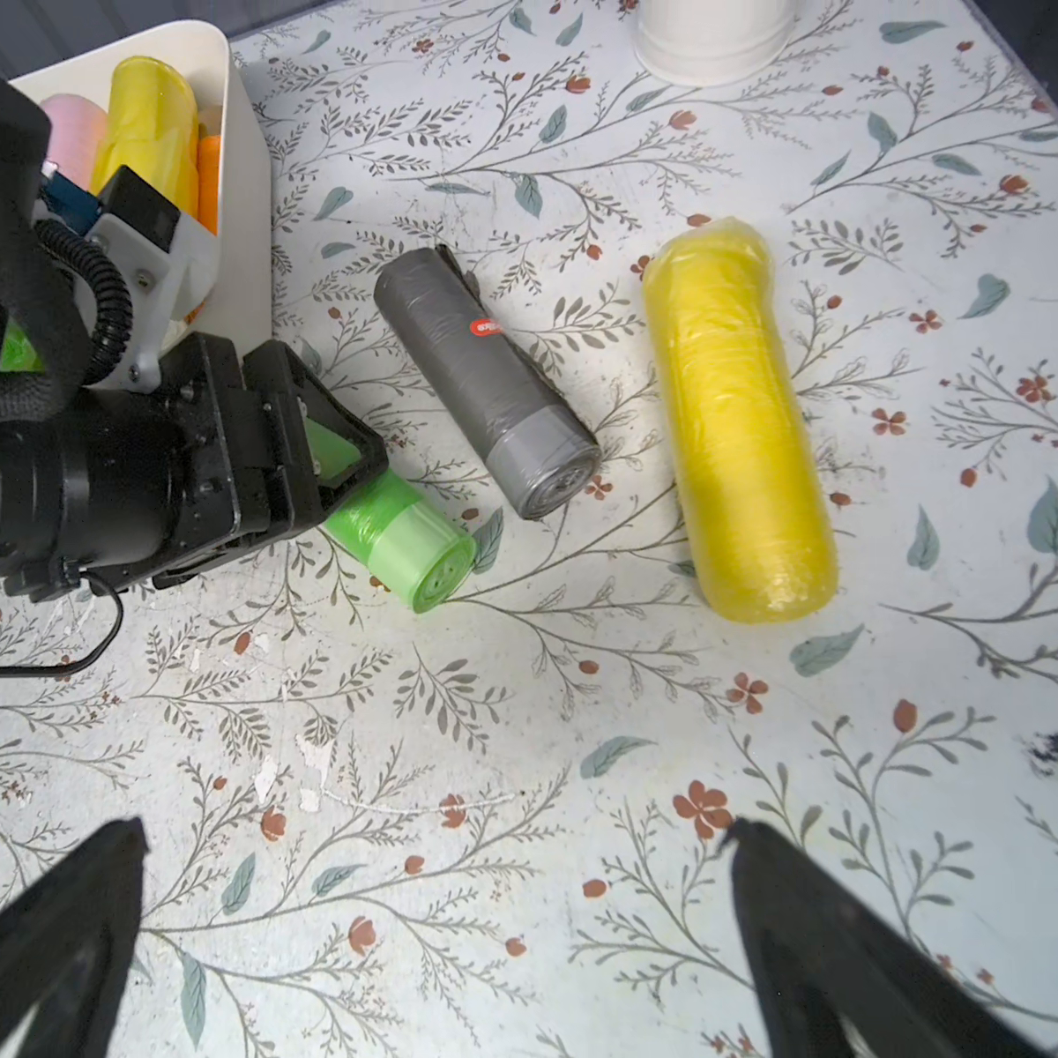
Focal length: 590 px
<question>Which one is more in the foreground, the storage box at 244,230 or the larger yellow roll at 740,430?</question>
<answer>The larger yellow roll.</answer>
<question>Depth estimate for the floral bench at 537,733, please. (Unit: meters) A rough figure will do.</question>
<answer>Depth: 0.25 meters.</answer>
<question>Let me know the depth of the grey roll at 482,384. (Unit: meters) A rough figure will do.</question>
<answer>0.28 meters.</answer>
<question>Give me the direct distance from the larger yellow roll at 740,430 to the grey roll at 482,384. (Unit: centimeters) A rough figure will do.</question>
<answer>11 centimeters</answer>
